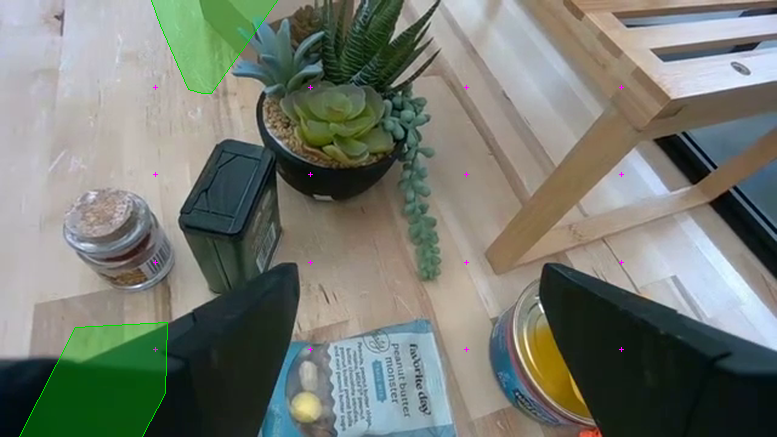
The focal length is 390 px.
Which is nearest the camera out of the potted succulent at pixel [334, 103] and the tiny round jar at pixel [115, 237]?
The tiny round jar
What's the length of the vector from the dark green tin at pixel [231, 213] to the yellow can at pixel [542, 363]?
186 millimetres
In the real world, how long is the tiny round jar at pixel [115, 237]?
64 millimetres
